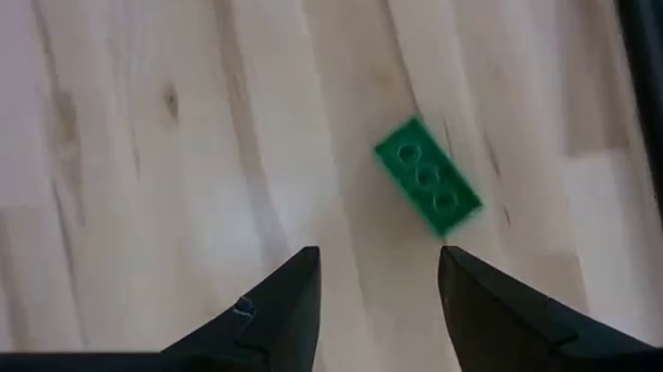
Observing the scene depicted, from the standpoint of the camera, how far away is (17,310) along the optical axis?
0.259m

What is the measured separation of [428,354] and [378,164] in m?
0.119

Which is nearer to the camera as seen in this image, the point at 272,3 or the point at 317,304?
the point at 317,304

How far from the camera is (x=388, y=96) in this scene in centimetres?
25.0

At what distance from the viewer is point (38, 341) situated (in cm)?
25.7

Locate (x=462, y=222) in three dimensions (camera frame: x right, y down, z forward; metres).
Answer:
(0.072, 0.020, 0.222)

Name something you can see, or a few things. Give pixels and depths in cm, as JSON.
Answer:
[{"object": "green block", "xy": [428, 174], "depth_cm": 22.7}]

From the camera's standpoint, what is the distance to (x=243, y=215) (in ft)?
0.829

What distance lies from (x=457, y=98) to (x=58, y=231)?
25.8cm

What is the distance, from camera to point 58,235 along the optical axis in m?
0.259

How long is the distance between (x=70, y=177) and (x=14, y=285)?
76mm

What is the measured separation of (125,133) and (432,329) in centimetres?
22.3

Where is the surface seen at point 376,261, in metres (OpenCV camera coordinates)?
(0.028, 0.046, 0.246)

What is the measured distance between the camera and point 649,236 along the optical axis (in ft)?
0.772

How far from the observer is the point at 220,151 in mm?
255

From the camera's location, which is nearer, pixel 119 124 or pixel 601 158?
pixel 601 158

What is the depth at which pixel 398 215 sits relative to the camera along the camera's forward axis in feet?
0.808

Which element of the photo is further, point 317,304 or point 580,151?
point 580,151
